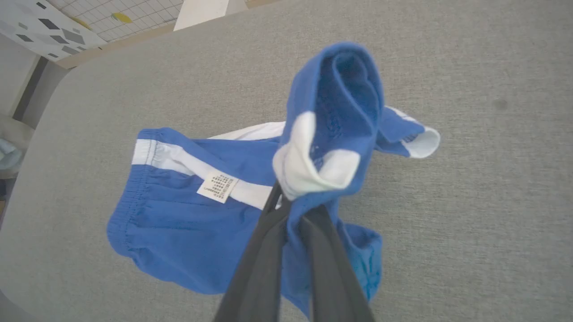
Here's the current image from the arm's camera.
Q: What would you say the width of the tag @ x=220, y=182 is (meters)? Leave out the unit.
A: 0.025
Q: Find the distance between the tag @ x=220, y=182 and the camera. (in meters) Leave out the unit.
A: 0.191
